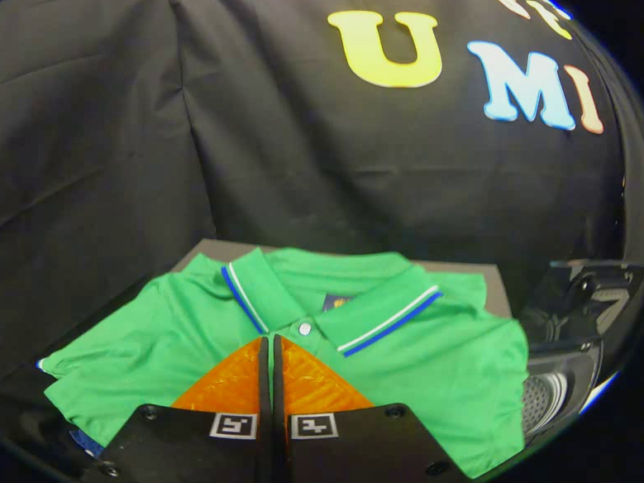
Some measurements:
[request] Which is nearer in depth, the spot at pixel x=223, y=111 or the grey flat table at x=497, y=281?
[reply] grey flat table at x=497, y=281
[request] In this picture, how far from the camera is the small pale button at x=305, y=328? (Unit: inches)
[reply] 8.2
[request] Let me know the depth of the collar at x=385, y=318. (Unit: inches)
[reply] 8.2
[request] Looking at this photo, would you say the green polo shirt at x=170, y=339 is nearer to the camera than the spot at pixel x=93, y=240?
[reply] yes
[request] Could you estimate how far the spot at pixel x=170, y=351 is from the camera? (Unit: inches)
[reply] 7.1
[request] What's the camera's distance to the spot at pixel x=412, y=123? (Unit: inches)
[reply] 26.7
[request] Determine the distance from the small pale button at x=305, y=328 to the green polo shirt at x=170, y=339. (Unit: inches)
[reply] 4.6
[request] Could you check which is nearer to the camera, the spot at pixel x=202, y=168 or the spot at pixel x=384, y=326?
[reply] spot at pixel x=384, y=326
